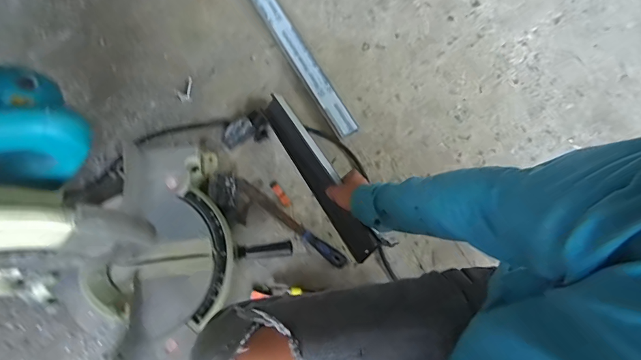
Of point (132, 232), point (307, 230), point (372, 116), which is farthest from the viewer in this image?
point (372, 116)

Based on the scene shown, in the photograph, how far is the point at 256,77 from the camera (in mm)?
931

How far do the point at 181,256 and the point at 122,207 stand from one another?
14.2 centimetres

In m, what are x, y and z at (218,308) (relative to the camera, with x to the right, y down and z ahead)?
(-0.185, 0.234, 0.703)

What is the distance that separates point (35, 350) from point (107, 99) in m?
0.541

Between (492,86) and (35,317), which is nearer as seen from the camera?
(35,317)

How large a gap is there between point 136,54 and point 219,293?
613mm

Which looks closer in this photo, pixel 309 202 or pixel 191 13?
pixel 309 202

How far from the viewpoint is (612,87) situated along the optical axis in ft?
3.183

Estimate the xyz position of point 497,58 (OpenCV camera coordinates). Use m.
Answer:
(0.452, -0.311, 0.987)

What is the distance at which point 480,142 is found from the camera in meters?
0.909

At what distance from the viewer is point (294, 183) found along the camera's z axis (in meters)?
0.862

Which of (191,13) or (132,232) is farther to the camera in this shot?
(191,13)

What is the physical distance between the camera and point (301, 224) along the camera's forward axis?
827mm

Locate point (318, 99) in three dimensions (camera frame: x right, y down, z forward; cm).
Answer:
(-0.6, -18.9, 90.4)

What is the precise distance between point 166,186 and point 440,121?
0.635 metres

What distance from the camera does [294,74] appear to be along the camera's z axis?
93.3cm

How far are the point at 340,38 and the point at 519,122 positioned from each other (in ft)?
1.587

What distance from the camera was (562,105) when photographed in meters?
0.945

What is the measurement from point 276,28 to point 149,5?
0.333m

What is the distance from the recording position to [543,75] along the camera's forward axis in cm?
97.1

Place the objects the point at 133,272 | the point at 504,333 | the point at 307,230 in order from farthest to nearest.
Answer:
the point at 307,230 → the point at 133,272 → the point at 504,333

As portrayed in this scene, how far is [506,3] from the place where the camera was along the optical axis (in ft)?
3.375
